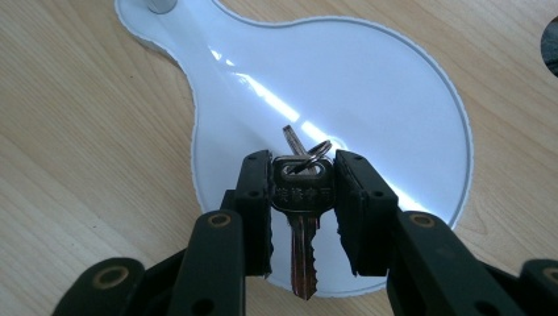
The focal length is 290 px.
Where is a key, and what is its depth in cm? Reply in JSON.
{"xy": [303, 198], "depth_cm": 9.0}
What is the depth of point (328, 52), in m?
0.176
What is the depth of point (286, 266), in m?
0.168
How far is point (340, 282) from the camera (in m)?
0.167
